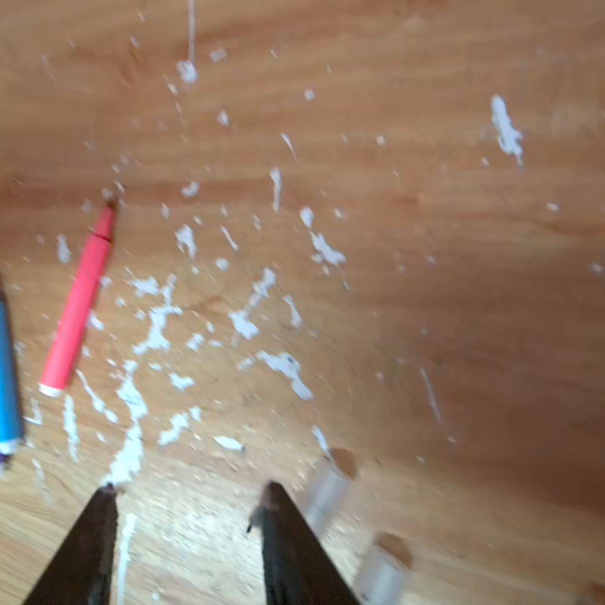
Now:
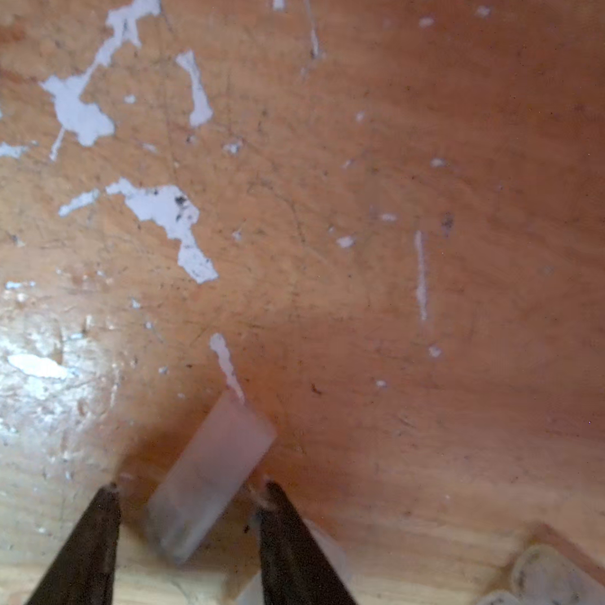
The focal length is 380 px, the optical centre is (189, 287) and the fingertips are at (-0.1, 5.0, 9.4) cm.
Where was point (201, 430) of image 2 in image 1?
[312, 482]
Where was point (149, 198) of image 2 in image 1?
[276, 359]
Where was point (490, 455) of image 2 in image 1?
[515, 515]
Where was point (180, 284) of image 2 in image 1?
[294, 400]
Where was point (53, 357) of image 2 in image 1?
[235, 438]
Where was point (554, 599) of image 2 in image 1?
out of view
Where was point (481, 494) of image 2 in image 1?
[519, 547]
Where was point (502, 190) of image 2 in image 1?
[469, 343]
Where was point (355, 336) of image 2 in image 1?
[396, 429]
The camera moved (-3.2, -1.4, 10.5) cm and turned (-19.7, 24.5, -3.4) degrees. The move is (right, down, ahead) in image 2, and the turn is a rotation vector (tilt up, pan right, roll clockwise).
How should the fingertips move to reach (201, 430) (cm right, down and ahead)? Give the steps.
In image 1: (312, 482)
Lens distortion: small, but non-square pixels can throw off triangulation
Depth by eye ~ 9.7 cm
Right of the camera ~ 0.3 cm
Down from the camera ~ 3.4 cm
From the fingertips = (right, down, depth) - fingertips = (0.3, 3.4, 9.7) - (-0.1, 5.0, 9.4) = (0.4, -1.6, 0.3) cm
Between the fingers? maybe
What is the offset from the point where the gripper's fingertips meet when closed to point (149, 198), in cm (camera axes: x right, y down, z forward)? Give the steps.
In image 1: (276, 359)
Lens distortion: small
Corrected for the turn = (276, 359) rotated by (19.7, -24.5, 3.4) degrees = (109, 225)
Parallax in x = 109 - 149 = -40 px
Pixels from centre = 109 - 189 = -80 px
Depth = (focal length * move right - pixels from centre * move ahead) / parallax = (380 * (-3.2) - (-80) * 10.5) / (-40) = (-1216 - (-840)) / (-40) = -376 / (-40) = 9.4 cm
Right of the camera = (x - centre x) * depth / focal length = (149 - 189) * 9.4 / 380 = -1.0 cm
Down from the camera = (y - centre y) * depth / focal length = (198 - 287) * 9.4 / 380 = -2.2 cm
From the fingertips = (right, down, depth) - fingertips = (-1.0, -2.2, 9.4) - (-0.1, 5.0, 9.4) = (-0.9, -7.2, 0.0) cm
Between the fingers? no
